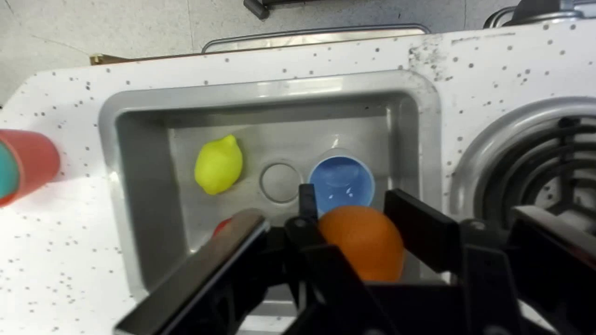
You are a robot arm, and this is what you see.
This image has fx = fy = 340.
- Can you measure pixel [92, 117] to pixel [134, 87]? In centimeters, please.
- about 4.5 cm
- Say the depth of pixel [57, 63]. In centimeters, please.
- about 87.6 cm
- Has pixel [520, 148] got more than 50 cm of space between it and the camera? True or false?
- false
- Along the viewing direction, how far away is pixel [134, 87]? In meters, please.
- about 0.264 m
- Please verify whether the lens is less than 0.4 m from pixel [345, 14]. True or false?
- false
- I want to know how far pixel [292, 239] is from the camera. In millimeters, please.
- about 108 mm
